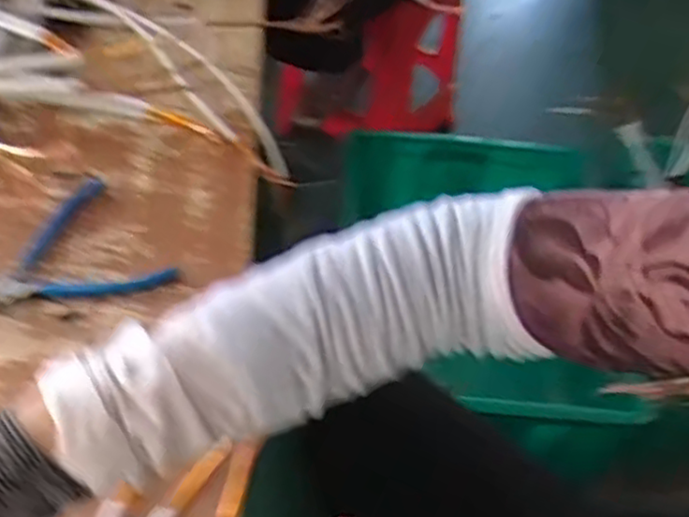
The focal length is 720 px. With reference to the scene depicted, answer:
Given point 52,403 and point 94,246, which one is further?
point 94,246

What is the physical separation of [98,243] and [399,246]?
1.082 feet

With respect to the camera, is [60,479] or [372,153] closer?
[60,479]

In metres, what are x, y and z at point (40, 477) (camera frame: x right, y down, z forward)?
(-0.119, 0.085, 0.280)

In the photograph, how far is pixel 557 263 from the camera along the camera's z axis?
316 millimetres

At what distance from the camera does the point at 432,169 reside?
1.299m

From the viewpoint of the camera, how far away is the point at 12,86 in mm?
677

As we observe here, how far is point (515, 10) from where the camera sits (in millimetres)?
2231

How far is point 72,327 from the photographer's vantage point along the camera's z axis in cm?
53.0

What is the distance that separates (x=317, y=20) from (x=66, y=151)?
0.960 ft

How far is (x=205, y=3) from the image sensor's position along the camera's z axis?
803 mm

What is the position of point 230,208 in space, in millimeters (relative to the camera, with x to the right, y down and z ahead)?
(-97, -42, 611)

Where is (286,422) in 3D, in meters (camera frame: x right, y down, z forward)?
(-0.027, 0.078, 0.343)

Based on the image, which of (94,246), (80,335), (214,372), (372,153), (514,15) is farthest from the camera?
(514,15)

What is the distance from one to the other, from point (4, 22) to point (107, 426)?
1.861 feet

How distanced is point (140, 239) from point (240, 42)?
0.913 feet

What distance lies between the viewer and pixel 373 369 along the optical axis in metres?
0.355

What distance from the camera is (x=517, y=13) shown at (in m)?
2.257

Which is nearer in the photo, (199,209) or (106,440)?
(106,440)

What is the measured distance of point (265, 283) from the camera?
33.5cm

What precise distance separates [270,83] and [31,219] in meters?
1.012

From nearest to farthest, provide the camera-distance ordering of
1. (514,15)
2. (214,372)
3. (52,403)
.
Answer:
(52,403) → (214,372) → (514,15)

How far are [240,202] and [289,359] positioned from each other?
0.319 m
